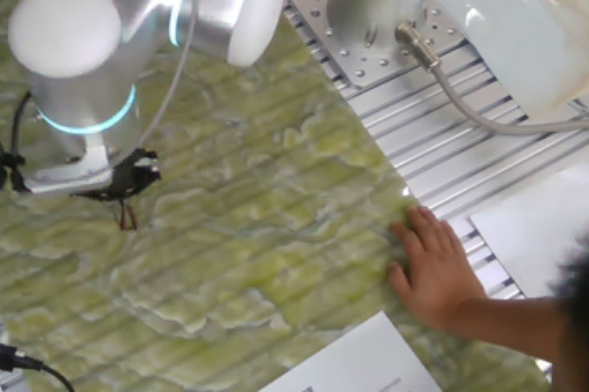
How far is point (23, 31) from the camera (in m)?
0.594
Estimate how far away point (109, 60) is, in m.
0.646
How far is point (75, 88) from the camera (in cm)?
65.1
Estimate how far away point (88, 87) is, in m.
0.656
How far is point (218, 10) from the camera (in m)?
0.674
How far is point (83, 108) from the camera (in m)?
0.685
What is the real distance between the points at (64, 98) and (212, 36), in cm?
14.5
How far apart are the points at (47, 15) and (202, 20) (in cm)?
15.0
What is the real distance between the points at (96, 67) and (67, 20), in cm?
5.7
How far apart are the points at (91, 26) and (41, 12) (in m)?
0.041
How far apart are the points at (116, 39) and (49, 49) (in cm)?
6.5
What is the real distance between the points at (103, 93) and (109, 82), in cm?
1.3
